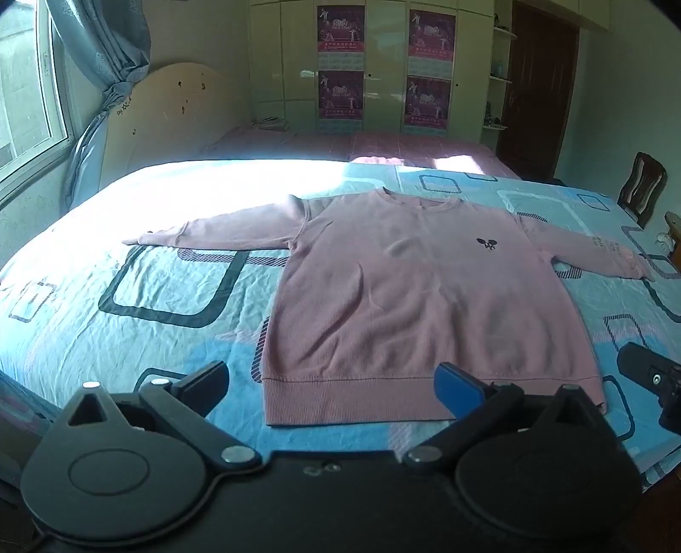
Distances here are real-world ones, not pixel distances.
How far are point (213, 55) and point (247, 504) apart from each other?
95.77 inches

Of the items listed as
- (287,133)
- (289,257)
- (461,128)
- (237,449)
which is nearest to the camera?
(237,449)

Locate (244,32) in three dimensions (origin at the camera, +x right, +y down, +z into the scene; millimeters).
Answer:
(-758, -2196, 1965)

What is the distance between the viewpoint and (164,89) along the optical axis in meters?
1.233

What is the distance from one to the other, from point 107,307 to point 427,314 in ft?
1.675

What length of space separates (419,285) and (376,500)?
0.457m

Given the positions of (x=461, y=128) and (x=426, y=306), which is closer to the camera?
(x=426, y=306)

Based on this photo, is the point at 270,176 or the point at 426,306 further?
the point at 270,176

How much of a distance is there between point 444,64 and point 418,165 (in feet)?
4.831

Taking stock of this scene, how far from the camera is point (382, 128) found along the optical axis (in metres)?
2.576

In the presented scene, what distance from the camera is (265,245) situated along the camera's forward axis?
567 mm

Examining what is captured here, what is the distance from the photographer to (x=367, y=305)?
0.450 metres

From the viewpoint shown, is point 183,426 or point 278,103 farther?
point 278,103

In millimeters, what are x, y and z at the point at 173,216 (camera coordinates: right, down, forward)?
(-376, -170, 663)

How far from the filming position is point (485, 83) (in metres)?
2.144

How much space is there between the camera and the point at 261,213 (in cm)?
66.6

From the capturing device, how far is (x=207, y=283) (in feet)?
1.597

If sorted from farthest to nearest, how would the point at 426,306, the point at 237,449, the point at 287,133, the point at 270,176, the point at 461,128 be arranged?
the point at 461,128 > the point at 287,133 > the point at 270,176 > the point at 426,306 > the point at 237,449

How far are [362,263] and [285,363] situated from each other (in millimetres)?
231

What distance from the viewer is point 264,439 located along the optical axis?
301mm

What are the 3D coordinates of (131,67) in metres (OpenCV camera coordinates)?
(-0.848, -0.930, 0.878)

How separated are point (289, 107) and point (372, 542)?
3.024 meters

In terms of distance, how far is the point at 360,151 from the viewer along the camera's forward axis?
1735mm
